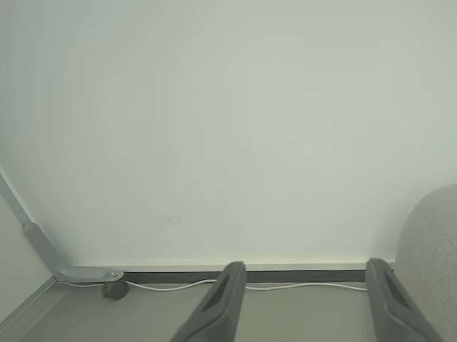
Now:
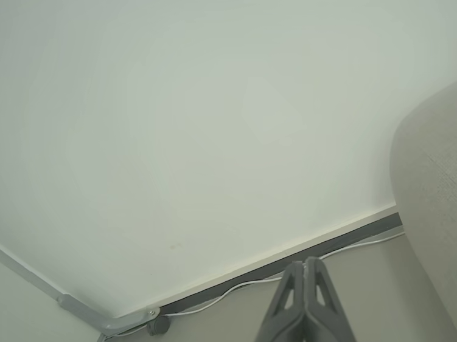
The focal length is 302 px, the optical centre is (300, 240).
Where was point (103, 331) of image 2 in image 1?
[56, 274]
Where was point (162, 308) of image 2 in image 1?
[126, 273]
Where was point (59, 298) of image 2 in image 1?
[26, 224]
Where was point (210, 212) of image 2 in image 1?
[215, 201]
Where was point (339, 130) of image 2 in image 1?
[367, 176]
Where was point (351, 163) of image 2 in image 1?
[365, 210]
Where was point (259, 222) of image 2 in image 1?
[258, 228]
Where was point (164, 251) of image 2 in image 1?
[153, 220]
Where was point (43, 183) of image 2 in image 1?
[63, 109]
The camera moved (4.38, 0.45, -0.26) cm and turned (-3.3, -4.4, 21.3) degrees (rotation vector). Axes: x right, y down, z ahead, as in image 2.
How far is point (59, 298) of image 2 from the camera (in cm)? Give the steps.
Match in image 1: (26, 224)
Lens distortion: too large to triangulate
Depth ≈ 84.8 cm
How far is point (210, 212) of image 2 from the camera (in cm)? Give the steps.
Match in image 1: (215, 201)
Lens distortion: small
Without the rotation = (215, 201) rotated by (3.3, 4.4, -21.3) degrees = (227, 214)
Disparity in x = 227 − 210 = 17 px
Pixels from centre = 227 − 300 = -73 px
Depth = (focal length × move right − pixels from centre × move ahead) / disparity = (302 × 4.38 − (-73) × (-0.26)) / 17 = (1322.76 − 18.98) / 17 = 1303.78 / 17 = 76.7 cm
